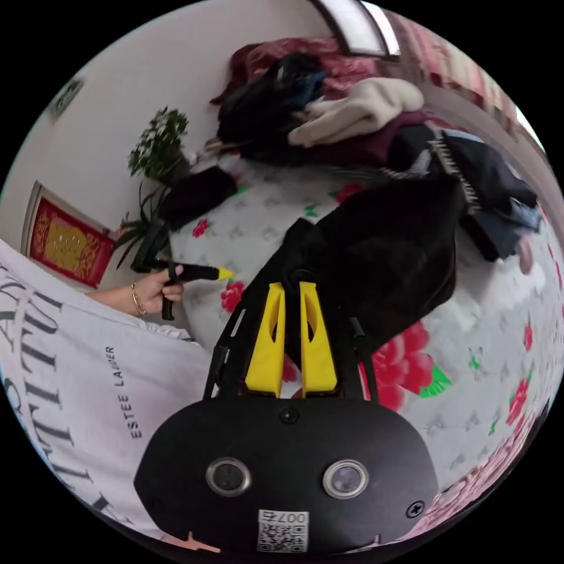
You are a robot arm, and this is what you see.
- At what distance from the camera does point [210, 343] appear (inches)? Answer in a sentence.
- From the lens, point [210, 343] is about 14.6 inches away.
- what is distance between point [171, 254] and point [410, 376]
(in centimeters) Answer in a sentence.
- Taking depth into account, point [171, 254] and point [410, 376] are 81.7 centimeters apart.
